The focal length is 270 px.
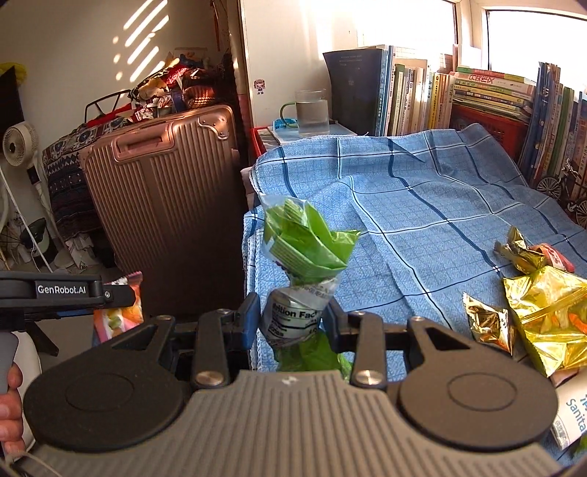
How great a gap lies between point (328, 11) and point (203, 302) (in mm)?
1047

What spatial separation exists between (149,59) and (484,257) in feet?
5.282

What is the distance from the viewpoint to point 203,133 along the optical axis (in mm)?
642

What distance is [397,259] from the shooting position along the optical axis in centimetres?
28.9

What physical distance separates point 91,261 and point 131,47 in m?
1.279

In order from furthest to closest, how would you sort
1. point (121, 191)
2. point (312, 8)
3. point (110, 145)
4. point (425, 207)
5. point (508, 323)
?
1. point (121, 191)
2. point (110, 145)
3. point (312, 8)
4. point (425, 207)
5. point (508, 323)

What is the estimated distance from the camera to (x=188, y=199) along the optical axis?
733 millimetres

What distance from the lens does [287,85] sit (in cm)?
64.8

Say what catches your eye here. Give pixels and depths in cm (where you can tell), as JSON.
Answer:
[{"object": "small fan", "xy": [17, 147]}, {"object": "blue checked cloth", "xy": [422, 220], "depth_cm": 35.0}, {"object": "snack wrapper", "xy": [117, 316], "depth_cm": 15.3}, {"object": "glass mug", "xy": [312, 114]}]

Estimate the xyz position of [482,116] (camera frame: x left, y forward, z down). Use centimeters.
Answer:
(-45.6, 49.0, -27.8)

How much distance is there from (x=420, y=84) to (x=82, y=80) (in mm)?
1689

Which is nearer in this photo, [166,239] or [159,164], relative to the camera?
[159,164]

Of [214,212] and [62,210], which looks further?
[62,210]

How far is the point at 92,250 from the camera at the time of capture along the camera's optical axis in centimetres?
132.6

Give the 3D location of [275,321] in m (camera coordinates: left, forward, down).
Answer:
(0.007, 0.121, 0.040)

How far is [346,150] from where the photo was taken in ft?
1.441

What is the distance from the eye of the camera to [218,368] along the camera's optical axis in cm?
6.0

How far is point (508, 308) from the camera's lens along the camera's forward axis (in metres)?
0.196
